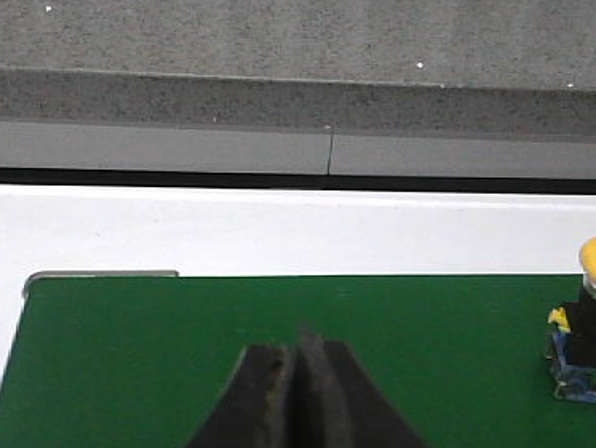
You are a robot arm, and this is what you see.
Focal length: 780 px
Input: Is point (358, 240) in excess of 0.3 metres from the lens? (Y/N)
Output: Y
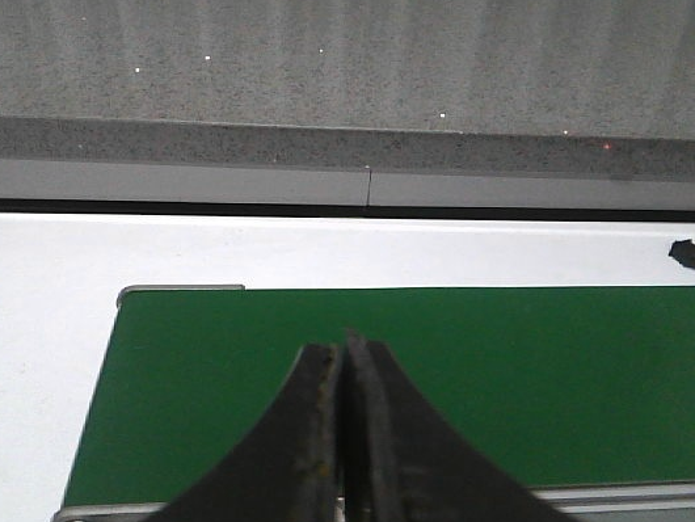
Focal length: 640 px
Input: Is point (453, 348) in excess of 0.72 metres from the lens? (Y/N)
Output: N
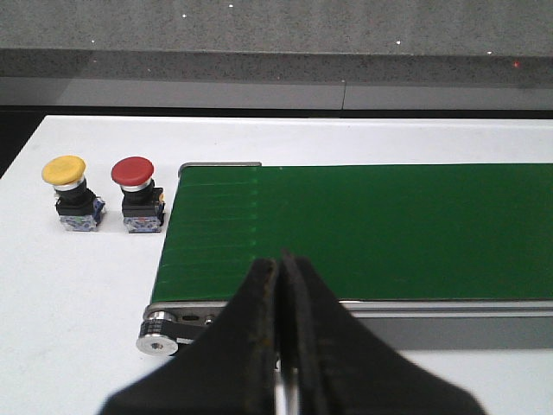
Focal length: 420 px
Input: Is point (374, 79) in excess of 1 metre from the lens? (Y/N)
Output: N
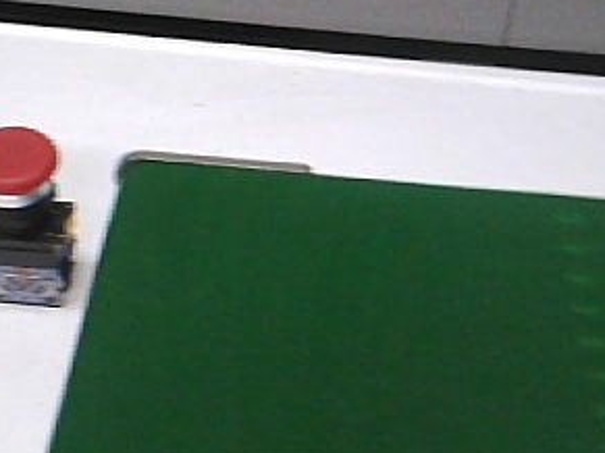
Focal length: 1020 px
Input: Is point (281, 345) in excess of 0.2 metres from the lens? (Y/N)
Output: Y
